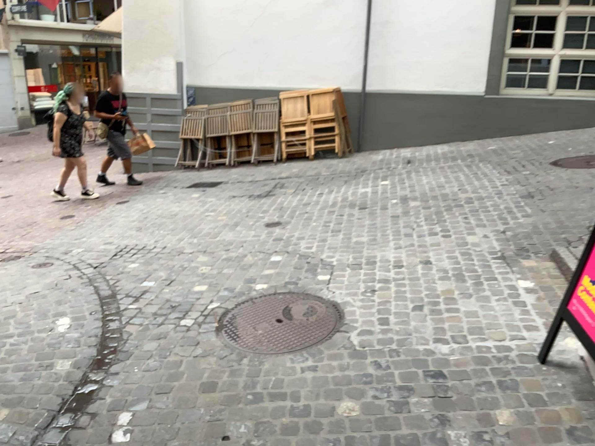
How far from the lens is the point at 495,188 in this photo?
4824 mm

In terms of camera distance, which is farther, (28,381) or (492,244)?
(492,244)

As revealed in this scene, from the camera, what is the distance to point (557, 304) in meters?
2.81

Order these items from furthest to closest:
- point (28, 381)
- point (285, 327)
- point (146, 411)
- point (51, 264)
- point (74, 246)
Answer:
point (74, 246) → point (51, 264) → point (285, 327) → point (28, 381) → point (146, 411)

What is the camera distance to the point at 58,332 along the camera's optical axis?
9.39ft

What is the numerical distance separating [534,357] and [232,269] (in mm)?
2116

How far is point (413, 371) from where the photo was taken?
2.33 meters

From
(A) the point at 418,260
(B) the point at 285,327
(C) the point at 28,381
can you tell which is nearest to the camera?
(C) the point at 28,381

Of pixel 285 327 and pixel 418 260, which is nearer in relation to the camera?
pixel 285 327

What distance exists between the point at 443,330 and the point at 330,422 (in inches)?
36.0

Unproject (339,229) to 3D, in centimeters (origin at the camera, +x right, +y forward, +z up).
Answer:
(40, 430, -6)

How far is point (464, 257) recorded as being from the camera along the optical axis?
3494 millimetres

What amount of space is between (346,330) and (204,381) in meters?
0.81

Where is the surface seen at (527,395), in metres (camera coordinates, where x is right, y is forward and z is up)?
(1.00, 2.12, -0.73)

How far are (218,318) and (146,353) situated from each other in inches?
18.9

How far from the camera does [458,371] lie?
7.54 ft

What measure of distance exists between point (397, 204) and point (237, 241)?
5.16ft

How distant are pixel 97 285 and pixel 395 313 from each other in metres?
2.11

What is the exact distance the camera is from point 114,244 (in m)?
4.56

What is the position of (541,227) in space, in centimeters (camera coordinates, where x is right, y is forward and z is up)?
(191, 383, -3)

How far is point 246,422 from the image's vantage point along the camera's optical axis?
2.09 m

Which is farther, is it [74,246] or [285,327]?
[74,246]

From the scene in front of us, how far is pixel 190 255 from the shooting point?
4.10 metres
